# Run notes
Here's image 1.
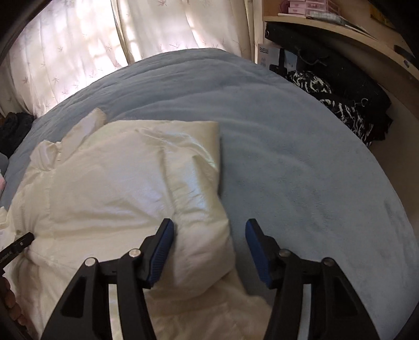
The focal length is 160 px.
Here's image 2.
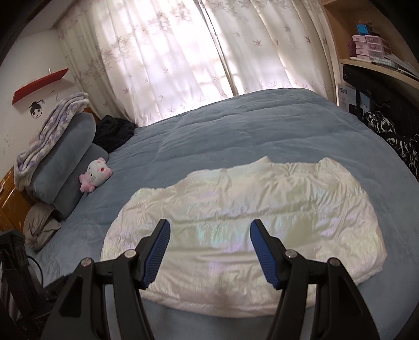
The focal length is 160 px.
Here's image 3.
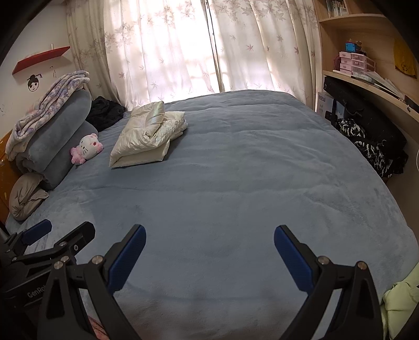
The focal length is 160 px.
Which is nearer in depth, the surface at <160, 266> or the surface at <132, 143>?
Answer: the surface at <160, 266>
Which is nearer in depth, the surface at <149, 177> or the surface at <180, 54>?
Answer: the surface at <149, 177>
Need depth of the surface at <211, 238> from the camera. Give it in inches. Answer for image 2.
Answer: 11.5 inches
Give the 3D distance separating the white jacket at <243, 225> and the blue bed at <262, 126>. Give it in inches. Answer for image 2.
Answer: 19.3 inches
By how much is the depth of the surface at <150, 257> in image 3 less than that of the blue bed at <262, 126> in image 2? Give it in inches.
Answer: 12.5 inches
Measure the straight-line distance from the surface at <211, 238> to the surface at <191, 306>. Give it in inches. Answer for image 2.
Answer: 5.4 inches
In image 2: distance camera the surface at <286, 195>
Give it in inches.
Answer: 10.9 inches
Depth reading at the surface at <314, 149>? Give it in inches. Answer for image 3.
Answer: 19.4 inches
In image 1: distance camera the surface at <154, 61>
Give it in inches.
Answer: 24.2 inches
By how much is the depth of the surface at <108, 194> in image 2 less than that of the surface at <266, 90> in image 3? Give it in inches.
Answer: 19.1 inches
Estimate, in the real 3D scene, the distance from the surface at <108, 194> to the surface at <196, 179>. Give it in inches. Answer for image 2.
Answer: 20.1 inches
